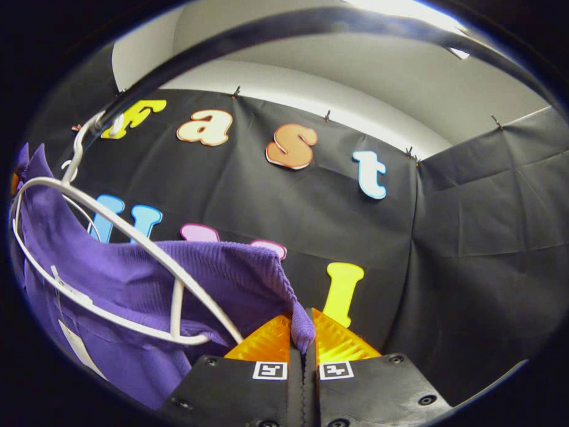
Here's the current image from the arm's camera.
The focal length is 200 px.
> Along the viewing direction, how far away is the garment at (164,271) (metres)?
About 0.141 m.
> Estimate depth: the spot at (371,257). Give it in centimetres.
About 71.1 cm.
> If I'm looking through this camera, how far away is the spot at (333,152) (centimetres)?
About 82.8 cm.
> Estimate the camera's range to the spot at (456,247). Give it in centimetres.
About 57.8 cm.
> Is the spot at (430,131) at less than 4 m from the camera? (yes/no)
Yes.
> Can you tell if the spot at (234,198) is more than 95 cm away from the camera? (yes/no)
No.
